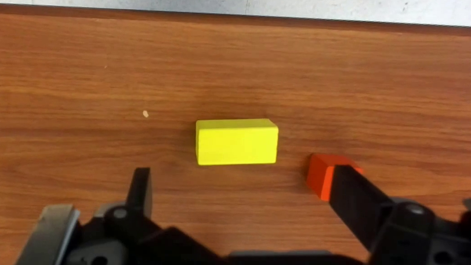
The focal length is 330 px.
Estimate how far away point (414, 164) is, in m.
0.295
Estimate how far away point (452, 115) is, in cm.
28.3
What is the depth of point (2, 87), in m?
0.261
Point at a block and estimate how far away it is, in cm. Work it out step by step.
Pixel: (236, 144)
Edge pixels: (195, 143), (278, 140)
Size in the image = √((278 − 195)² + (143 − 140)²) = 83 px
True size ≈ 6.2 cm
Depth = focal length × true size / size in the image = 330 × 6.2 / 83 = 24.7 cm
